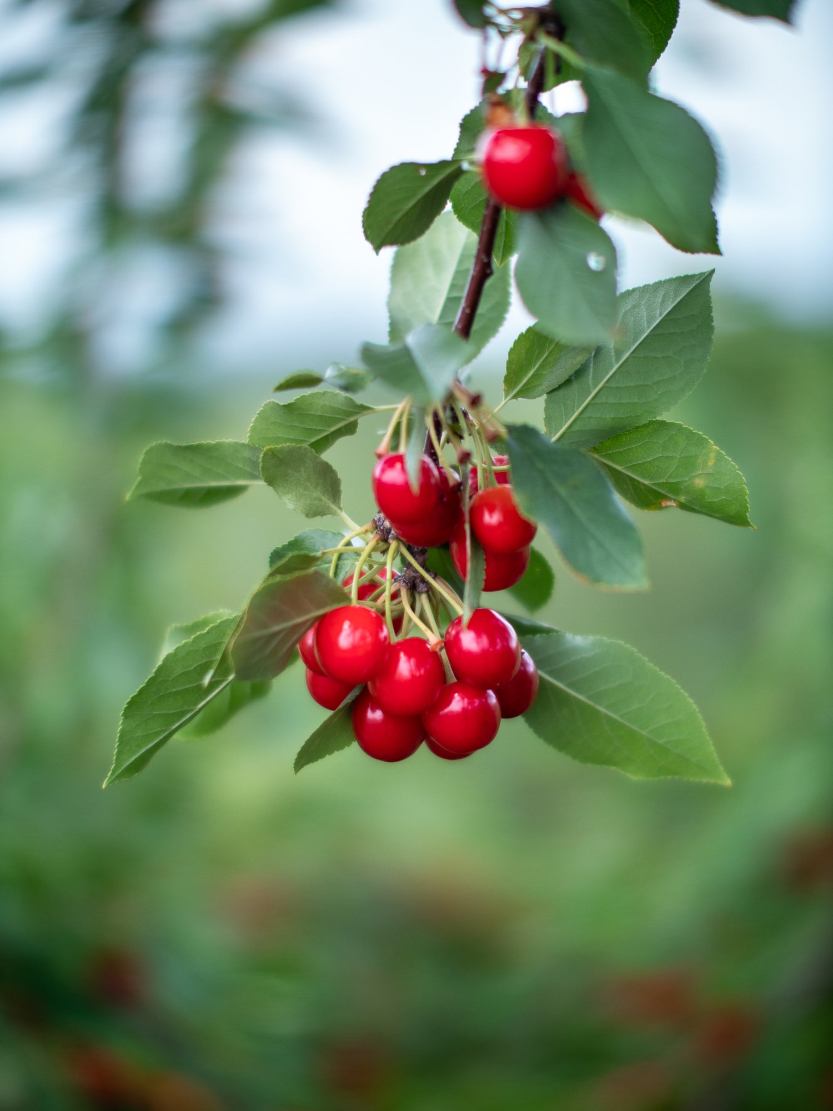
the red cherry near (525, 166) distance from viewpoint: 27.1 centimetres
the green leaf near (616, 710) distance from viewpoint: 34.8 centimetres
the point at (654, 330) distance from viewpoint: 33.1 centimetres
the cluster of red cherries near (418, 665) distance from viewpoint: 32.1 centimetres
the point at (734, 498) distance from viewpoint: 33.0 centimetres
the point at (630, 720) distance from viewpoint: 34.6 centimetres
